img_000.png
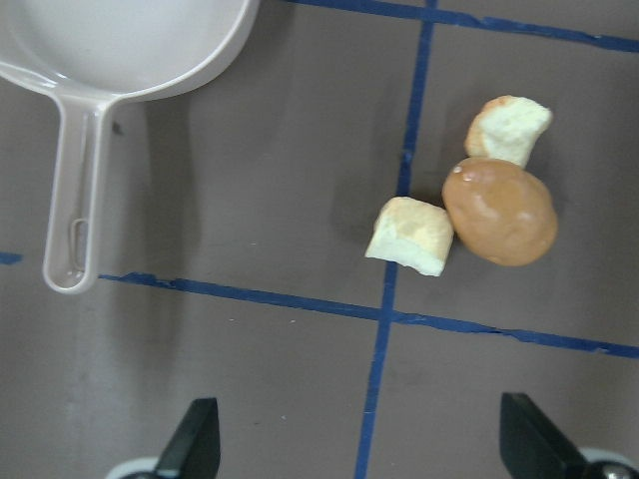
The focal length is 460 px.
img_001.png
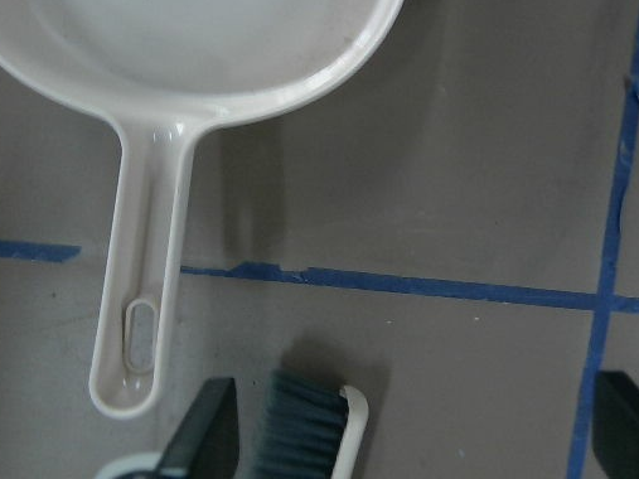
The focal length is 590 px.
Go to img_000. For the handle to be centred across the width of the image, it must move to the right.
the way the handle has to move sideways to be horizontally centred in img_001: right.
